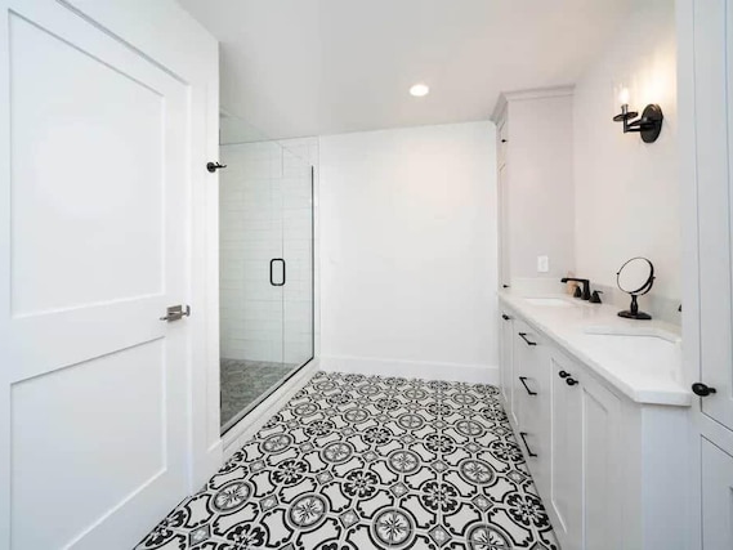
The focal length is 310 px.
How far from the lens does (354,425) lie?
217 centimetres

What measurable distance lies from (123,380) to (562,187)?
9.47ft

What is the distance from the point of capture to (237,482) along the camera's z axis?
5.47 feet

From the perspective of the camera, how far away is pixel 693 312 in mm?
647

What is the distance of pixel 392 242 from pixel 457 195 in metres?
0.79

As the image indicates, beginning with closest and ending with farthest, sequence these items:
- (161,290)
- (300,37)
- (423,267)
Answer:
(161,290), (300,37), (423,267)

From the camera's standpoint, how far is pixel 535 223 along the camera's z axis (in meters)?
2.30

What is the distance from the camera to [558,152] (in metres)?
2.25

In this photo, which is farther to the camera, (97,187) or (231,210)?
(231,210)

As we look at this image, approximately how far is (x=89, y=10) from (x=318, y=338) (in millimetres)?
2741

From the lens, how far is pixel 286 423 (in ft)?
7.38

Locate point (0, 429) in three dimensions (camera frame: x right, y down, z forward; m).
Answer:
(-1.06, 0.45, 0.95)

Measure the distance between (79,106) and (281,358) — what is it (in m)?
2.39

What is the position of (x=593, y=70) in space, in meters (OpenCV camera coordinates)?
(1.50, -1.35, 1.93)

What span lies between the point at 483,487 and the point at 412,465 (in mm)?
387

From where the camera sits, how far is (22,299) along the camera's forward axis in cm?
102

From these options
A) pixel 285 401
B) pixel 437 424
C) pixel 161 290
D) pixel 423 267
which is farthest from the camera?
pixel 423 267

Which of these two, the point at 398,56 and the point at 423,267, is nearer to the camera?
the point at 398,56

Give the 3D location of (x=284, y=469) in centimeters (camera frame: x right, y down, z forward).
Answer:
(-45, 109, 175)

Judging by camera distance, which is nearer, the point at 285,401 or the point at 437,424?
the point at 437,424

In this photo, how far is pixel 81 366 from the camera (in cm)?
118

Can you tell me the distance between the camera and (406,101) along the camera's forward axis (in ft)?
8.17

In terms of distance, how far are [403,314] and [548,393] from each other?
1.86 metres
